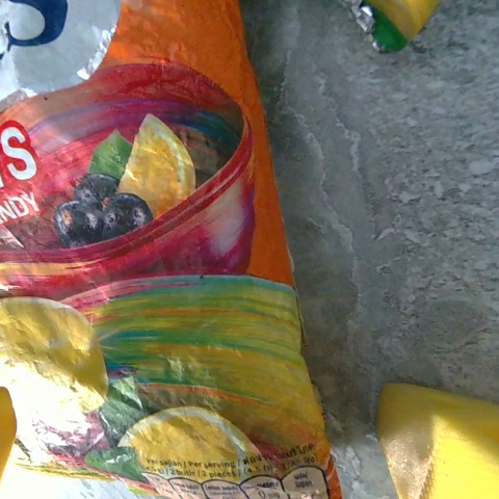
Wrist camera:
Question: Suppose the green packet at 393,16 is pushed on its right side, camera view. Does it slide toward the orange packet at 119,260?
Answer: yes

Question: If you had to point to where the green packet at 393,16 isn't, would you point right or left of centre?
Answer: left

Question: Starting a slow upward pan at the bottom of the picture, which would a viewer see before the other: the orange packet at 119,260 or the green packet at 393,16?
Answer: the orange packet

